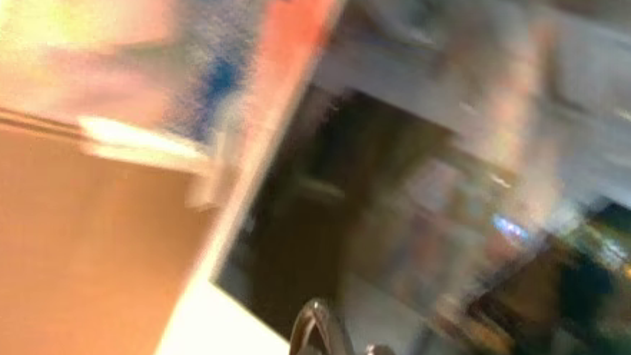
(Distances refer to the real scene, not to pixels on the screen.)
The estimated distance from pixel (520,63) to pixel (412,65) is sixty-five centimetres.
Pixel (555,165) is at a depth of two hundred fifty-seven centimetres.
From the viewpoint of this photo, pixel (530,78) is two hundred sixty-six centimetres away.
Along the camera's viewing axis, pixel (412,65) is three hundred centimetres out.
